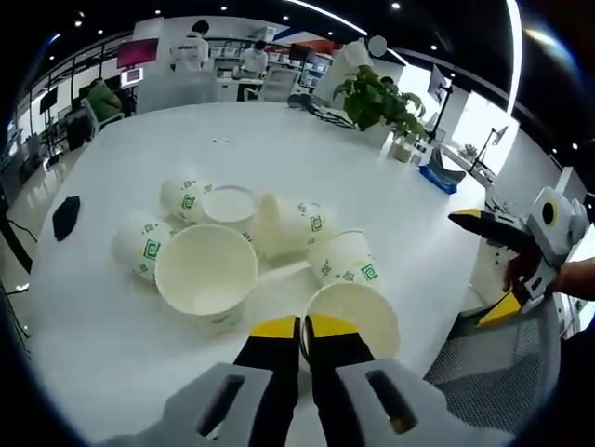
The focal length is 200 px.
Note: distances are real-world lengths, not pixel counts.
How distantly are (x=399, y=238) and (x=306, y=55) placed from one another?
4.20 meters

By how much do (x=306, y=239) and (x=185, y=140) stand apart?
456 millimetres

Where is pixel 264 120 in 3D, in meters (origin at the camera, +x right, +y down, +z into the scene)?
(-0.141, -0.389, 0.663)

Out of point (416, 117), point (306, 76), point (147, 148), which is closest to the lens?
point (147, 148)

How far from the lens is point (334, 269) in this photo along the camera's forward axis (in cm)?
18.1

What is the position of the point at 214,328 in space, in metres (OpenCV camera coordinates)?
(-0.073, 0.087, 0.136)

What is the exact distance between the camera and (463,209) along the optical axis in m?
0.55

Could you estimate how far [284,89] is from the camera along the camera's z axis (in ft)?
6.49

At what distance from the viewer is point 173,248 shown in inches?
4.98

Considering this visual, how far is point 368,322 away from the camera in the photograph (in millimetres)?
127

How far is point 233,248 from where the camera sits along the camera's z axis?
0.15 m

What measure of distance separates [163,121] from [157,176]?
44.2 cm

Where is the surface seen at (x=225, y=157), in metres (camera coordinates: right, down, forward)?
(-0.167, -0.144, 0.393)

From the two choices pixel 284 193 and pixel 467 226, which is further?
pixel 284 193

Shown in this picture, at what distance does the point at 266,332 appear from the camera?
8.7 centimetres

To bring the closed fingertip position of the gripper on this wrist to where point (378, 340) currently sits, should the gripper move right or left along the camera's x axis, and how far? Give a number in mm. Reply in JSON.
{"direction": "right", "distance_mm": 57}

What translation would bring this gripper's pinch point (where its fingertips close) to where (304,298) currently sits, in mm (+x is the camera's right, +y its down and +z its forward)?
(6, 32, 83)

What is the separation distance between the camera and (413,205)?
435mm

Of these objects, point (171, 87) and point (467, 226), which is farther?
point (171, 87)

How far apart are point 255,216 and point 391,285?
204 mm

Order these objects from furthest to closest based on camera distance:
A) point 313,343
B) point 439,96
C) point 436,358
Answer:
point 439,96 → point 436,358 → point 313,343

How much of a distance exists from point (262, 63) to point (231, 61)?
1.21 m

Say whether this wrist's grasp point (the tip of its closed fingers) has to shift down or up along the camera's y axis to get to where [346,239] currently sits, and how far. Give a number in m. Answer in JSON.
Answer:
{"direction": "up", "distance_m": 0.035}

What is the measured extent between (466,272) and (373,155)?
487mm

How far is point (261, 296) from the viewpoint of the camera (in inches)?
7.76

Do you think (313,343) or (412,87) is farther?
(412,87)

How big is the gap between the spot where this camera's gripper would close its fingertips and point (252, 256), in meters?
0.04
